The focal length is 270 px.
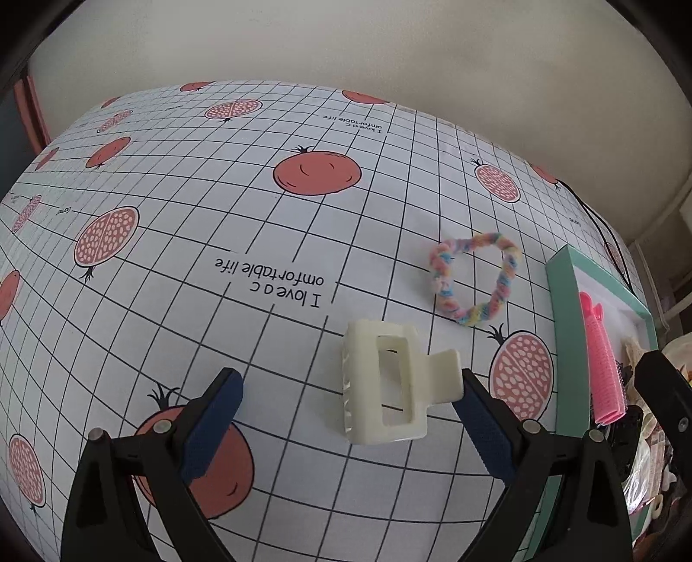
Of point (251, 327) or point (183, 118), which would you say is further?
point (183, 118)

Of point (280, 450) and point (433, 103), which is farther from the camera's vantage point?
point (433, 103)

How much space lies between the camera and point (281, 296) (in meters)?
0.141

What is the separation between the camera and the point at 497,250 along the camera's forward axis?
18.5 cm

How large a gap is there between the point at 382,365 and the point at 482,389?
54mm

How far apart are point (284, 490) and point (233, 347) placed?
7.5cm

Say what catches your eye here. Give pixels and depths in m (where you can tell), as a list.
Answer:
- cloth (303, 242): 0.159 m
- pastel braided hair tie (474, 277)

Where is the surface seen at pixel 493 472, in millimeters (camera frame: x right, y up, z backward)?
(50, -58, -64)

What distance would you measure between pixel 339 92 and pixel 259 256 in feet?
0.977

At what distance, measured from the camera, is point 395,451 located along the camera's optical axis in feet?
0.366

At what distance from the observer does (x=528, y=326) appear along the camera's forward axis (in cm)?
15.6

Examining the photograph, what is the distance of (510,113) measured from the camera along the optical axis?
0.925ft

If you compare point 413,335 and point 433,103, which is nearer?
point 413,335

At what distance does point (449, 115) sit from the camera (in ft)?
1.077

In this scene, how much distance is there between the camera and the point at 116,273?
5.11 inches

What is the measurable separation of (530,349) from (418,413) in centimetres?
10.8

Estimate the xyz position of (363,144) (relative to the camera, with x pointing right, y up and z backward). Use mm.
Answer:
(18, 148, -226)

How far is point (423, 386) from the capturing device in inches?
4.24
